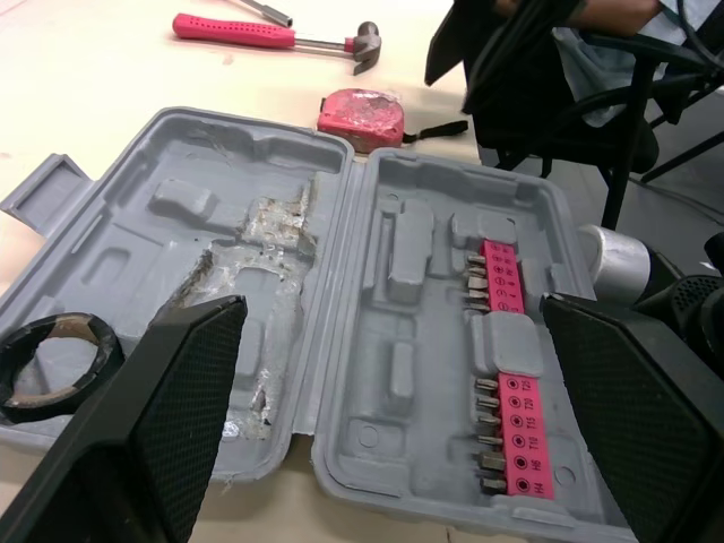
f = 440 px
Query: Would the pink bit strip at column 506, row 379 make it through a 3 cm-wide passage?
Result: Yes
